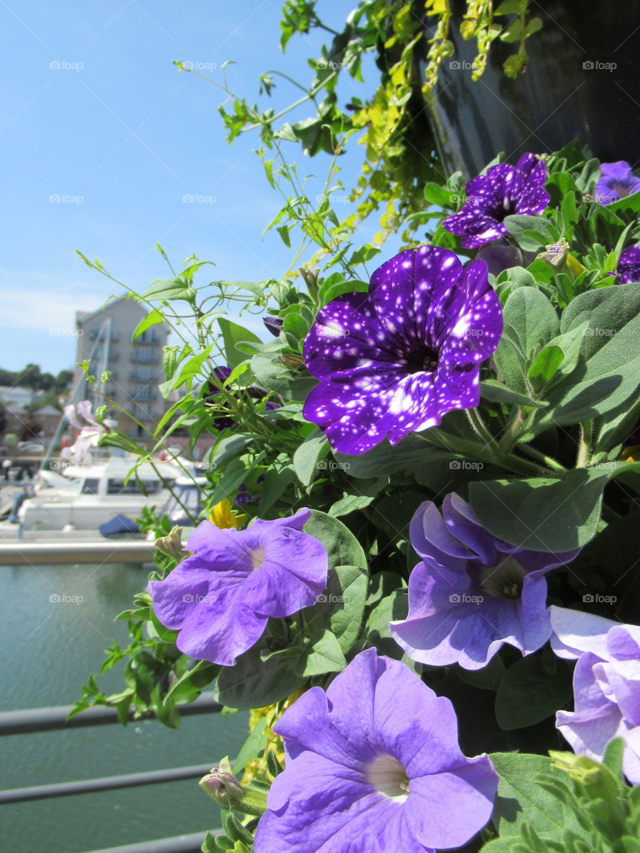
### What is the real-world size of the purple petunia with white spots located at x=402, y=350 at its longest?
7.5cm

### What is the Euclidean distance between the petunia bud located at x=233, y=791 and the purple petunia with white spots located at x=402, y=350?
15.6cm

